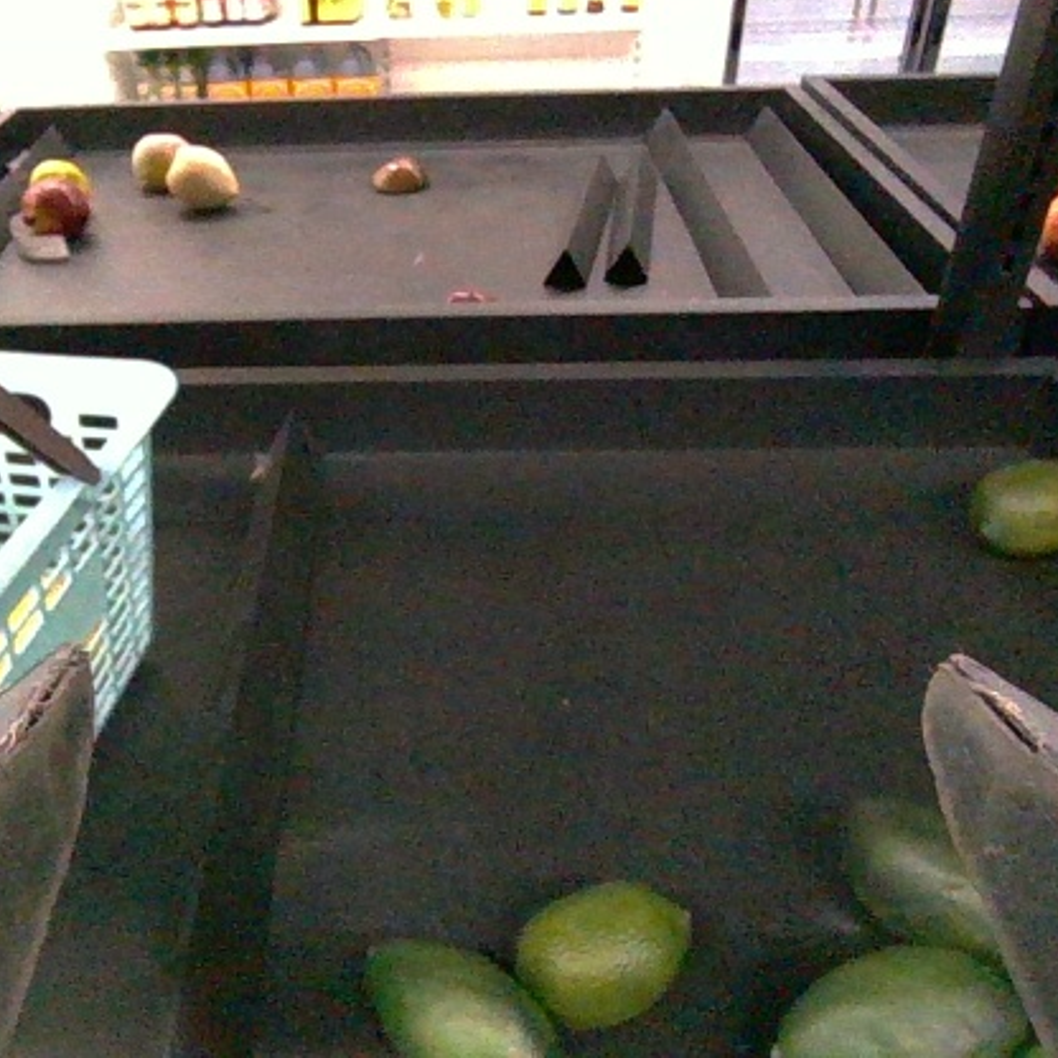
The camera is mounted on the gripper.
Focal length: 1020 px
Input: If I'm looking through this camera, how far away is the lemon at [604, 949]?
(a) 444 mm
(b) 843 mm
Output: (a) 444 mm
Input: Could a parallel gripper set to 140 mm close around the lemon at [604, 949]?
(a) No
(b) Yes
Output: (b) Yes
